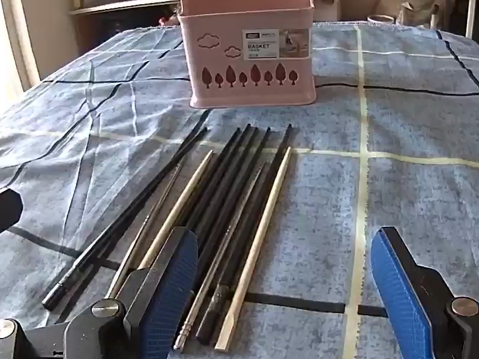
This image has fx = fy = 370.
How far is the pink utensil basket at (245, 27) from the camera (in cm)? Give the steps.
Real size ≈ 13.8 cm
Edge pixels: (184, 42), (310, 38)
Size in pixels = √((310 − 184)² + (42 − 38)²) = 126 px
Depth = focal length × real size ÷ size in pixels = 370 × 13.8 ÷ 126 = 40.5 cm
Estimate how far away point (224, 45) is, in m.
0.39
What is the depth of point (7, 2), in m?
1.16
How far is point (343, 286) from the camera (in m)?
0.20
